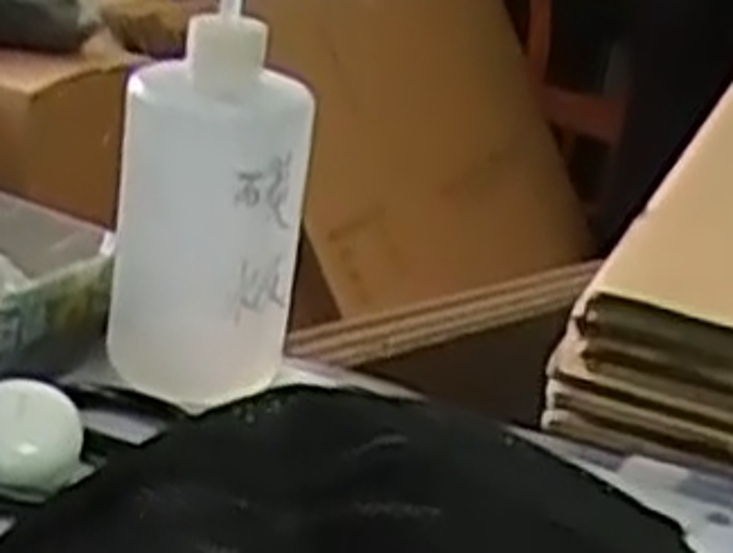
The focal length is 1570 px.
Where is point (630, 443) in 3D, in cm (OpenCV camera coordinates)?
(11.2, 7.2, 67.9)

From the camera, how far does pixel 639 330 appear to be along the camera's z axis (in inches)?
26.32

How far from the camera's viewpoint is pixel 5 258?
29.48 inches

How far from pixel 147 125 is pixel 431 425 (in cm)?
23.9

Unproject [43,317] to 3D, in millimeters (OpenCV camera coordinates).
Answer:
(-140, 17, 673)

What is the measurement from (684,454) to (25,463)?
277 millimetres

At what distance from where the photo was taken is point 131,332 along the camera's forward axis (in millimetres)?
679

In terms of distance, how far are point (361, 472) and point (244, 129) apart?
0.217 m

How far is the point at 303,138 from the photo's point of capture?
658mm

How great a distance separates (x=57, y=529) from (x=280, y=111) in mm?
235

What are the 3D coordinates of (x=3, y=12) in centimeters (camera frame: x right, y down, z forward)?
(-53.3, -38.8, 229.1)

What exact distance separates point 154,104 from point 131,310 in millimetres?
91

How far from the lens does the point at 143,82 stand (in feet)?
2.144

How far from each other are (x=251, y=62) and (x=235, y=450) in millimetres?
229

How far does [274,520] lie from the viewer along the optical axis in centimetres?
46.5

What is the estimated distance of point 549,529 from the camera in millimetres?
453

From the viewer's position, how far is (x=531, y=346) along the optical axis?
3.709 feet

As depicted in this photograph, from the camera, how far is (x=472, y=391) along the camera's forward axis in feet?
3.788
